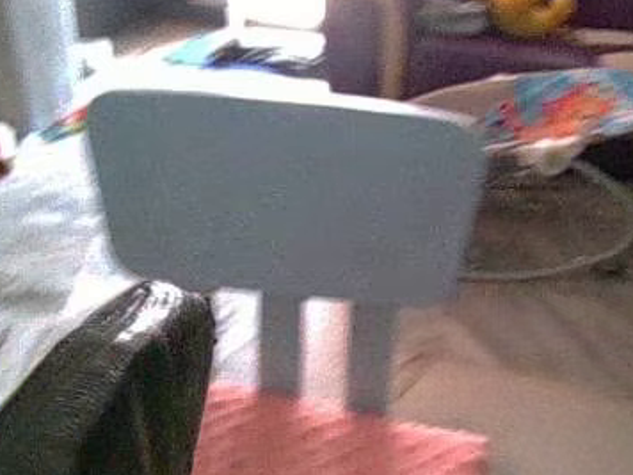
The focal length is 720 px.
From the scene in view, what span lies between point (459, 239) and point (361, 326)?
0.13m

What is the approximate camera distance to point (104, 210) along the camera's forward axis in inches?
26.65

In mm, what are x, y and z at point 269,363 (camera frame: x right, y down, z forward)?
(-44, 122, 707)

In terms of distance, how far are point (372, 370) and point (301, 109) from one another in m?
0.25

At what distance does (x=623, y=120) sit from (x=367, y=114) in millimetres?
968

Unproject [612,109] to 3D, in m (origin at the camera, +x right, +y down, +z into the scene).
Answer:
(0.606, -0.263, 1.443)

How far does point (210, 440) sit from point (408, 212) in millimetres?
261

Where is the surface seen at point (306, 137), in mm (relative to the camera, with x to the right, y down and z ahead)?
(-7, -84, 628)

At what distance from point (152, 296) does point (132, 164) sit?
584 millimetres

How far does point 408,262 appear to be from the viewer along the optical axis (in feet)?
2.12

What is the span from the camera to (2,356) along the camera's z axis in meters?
1.27

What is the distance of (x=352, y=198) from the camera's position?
0.64 meters

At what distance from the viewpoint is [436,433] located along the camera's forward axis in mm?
667

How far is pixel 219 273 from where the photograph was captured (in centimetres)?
68.1

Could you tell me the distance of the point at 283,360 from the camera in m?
0.70

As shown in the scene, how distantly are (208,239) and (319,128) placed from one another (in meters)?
0.14

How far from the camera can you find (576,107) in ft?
5.00

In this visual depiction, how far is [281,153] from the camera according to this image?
63.4cm
